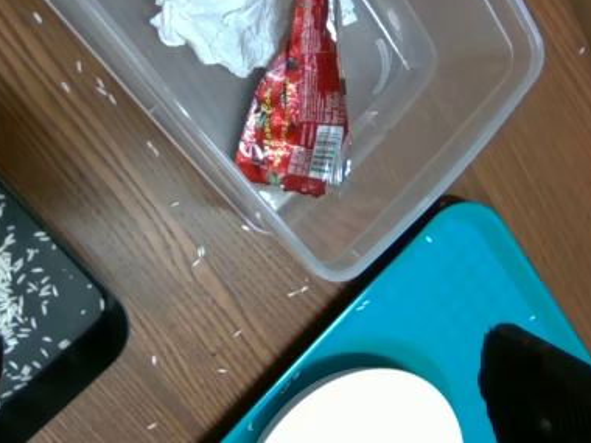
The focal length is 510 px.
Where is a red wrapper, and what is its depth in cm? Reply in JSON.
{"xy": [294, 137], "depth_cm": 31.4}
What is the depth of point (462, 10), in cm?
29.5
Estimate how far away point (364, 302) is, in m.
0.37
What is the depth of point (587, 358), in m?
0.45
